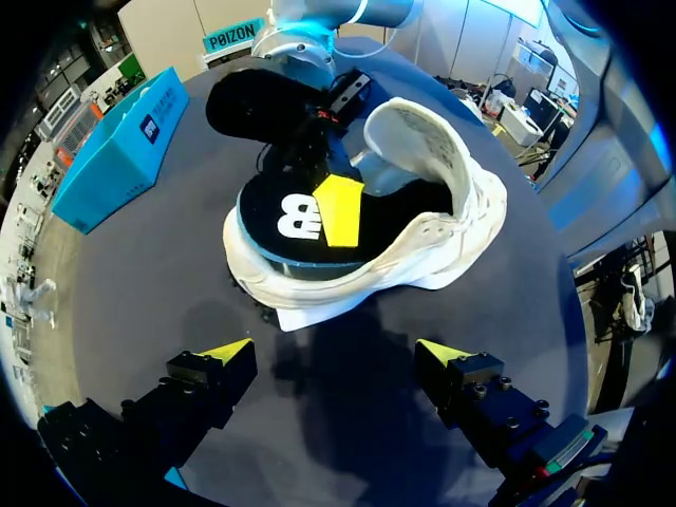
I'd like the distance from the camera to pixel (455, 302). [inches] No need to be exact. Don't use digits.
eight inches
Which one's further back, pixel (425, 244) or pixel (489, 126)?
pixel (489, 126)
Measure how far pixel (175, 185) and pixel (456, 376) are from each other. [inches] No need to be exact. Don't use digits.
sixteen inches
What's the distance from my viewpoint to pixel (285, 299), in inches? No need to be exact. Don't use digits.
five inches
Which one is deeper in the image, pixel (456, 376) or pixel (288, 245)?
pixel (288, 245)
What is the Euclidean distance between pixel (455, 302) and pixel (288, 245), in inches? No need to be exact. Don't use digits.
seven inches
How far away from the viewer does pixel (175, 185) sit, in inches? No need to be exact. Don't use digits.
eleven inches
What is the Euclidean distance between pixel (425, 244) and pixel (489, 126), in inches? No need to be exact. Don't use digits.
eighty-nine inches
